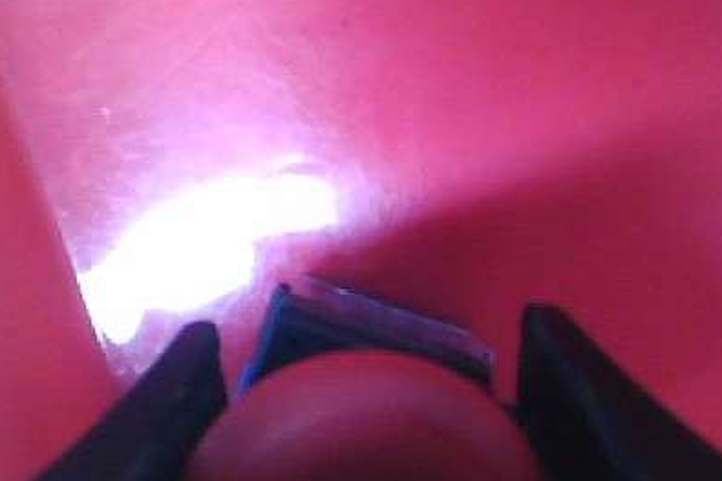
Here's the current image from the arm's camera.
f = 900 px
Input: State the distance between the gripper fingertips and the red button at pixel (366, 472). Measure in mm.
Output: 34
